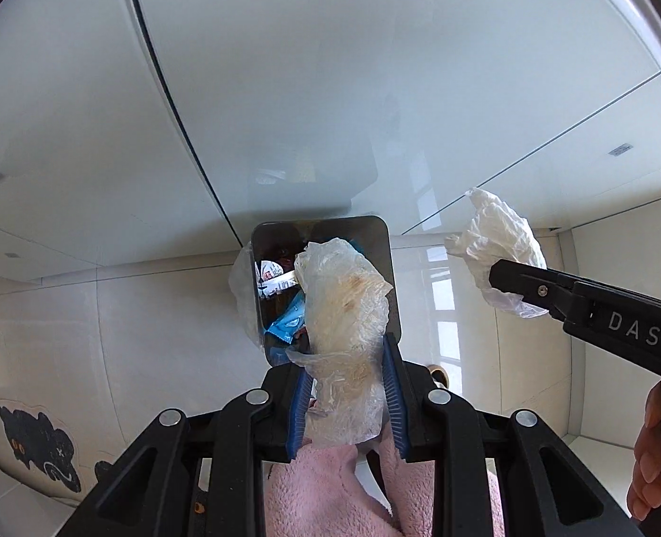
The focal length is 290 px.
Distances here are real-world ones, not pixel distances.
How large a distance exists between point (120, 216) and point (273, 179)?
224mm

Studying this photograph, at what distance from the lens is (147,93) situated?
13.4cm

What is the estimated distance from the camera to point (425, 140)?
0.253 metres

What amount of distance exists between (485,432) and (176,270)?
73.1cm

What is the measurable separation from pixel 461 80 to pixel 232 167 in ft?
0.716

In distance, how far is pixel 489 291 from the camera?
0.145m

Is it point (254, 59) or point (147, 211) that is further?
point (147, 211)

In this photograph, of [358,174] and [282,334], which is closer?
[358,174]

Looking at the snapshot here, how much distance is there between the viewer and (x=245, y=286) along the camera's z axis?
1.576 ft

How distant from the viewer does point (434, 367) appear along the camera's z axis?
723mm

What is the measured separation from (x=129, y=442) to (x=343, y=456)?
0.613 metres

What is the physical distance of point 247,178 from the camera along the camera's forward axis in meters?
0.297

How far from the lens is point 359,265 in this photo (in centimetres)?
11.4

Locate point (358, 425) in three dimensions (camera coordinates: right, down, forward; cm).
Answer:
(1.1, 6.3, 10.5)

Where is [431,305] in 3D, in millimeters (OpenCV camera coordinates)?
(274, 102, 758)

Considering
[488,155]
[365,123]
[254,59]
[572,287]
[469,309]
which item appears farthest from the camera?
[469,309]

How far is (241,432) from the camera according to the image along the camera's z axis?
6.3 cm

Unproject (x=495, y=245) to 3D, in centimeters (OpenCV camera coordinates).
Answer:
(8.8, -1.2, 13.8)

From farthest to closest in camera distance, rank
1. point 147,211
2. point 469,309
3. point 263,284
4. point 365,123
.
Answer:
point 469,309 → point 263,284 → point 147,211 → point 365,123

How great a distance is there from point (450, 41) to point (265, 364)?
697 millimetres

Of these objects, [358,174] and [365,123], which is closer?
[365,123]

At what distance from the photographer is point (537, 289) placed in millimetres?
111

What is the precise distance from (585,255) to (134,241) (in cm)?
134.8
